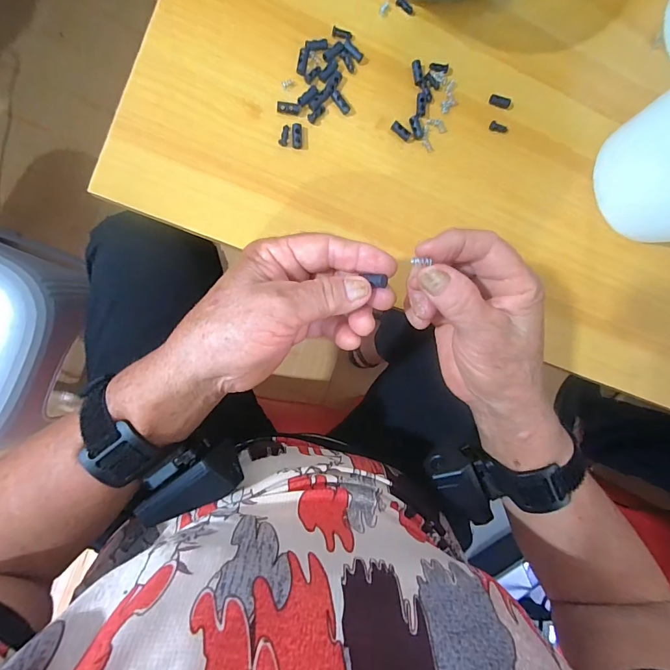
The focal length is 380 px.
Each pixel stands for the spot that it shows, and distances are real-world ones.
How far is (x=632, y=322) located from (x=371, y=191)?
29.4cm

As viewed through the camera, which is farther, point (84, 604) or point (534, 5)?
point (534, 5)

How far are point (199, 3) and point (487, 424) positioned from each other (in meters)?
0.377

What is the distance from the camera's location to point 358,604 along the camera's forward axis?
0.180m

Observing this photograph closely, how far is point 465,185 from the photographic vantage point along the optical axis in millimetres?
337

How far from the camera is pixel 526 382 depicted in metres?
0.218

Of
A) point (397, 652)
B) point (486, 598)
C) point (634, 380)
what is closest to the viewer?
point (397, 652)

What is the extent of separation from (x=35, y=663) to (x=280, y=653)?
99 mm

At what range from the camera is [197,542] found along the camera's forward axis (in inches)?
7.99

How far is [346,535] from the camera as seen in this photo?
0.749 ft

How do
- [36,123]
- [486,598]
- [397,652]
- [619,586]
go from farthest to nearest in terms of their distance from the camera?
1. [36,123]
2. [619,586]
3. [486,598]
4. [397,652]

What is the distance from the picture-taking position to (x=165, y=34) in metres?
0.285

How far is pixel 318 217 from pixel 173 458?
0.694 feet

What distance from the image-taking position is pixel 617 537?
259 mm

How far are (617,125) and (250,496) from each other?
45.0cm

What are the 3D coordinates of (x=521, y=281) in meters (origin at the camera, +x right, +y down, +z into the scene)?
(0.103, -0.030, 0.208)

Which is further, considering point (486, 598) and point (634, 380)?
point (634, 380)

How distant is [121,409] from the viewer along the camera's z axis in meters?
0.205

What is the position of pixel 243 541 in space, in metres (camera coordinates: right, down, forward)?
(-0.050, 0.113, 0.205)

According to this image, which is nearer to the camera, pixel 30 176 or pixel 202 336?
pixel 202 336

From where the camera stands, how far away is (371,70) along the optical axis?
31.7 centimetres

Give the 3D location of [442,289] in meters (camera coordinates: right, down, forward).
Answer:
(0.057, -0.024, 0.200)
